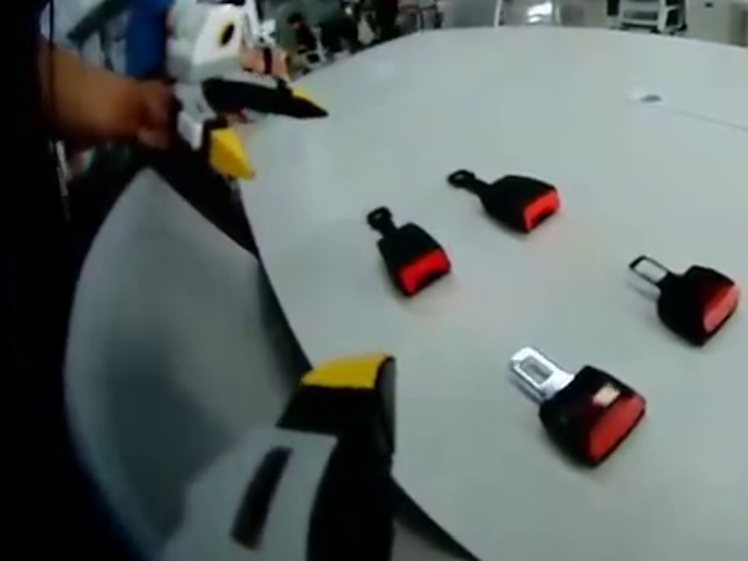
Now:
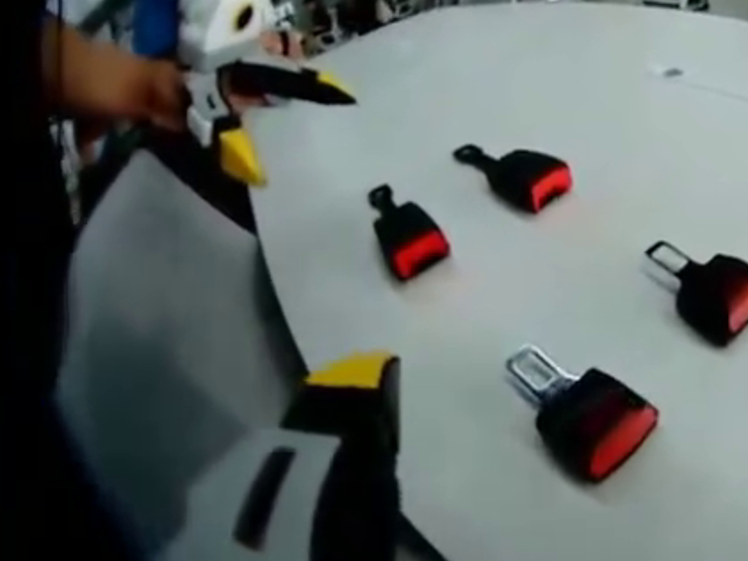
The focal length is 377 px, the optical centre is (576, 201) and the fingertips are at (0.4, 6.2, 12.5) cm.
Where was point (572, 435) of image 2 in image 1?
[570, 425]
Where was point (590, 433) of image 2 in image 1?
[586, 423]
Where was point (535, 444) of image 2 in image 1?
[537, 434]
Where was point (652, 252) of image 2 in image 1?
[635, 265]
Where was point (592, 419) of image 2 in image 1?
[587, 410]
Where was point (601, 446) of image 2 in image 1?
[596, 433]
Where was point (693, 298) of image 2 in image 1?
[672, 304]
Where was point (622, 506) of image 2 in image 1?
[617, 487]
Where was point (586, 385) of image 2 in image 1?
[581, 381]
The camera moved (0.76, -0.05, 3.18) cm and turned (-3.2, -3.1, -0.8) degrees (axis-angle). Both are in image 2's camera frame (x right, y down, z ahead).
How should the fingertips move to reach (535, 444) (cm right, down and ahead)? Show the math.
Same point in image 1: (537, 434)
Lens distortion: significant, but it mostly cancels in the depth
Without the rotation = (537, 434) rotated by (3.2, 3.1, 0.8) degrees = (555, 405)
Shift in y = 405 − 444 = -39 px
Pixels from centre = 405 − 201 = 204 px
Depth = (focal length × move down − pixels from centre × move ahead) ÷ shift = (377 × (-0.05) − 204 × 3.18) ÷ (-39) = (-18.85 − 648.72) ÷ (-39) = -667.57 ÷ (-39) = 17.1 cm
Right of the camera ≈ -2.2 cm
Down from the camera ≈ 13.1 cm
Offset = (right, down, depth) − fingertips = (-2.2, 13.1, 17.1) − (0.4, 6.2, 12.5) = (-2.6, 6.9, 4.6) cm
Would the fingertips close on that exact spot? no
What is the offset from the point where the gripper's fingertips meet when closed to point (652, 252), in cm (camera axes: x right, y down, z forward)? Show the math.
Same point in image 1: (635, 265)
Lens distortion: small
Without the rotation = (635, 265) rotated by (3.2, 3.1, 0.8) degrees = (655, 245)
Shift in y = 245 − 252 = -7 px, too small to triangulate
Estimated depth ≈ 26.4 cm
Right of the camera ≈ 5.5 cm
Down from the camera ≈ 3.6 cm
Offset = (right, down, depth) − fingertips = (5.5, 3.6, 26.4) − (0.4, 6.2, 12.5) = (5.1, -2.6, 13.9) cm
Would the fingertips close on that exact spot? no
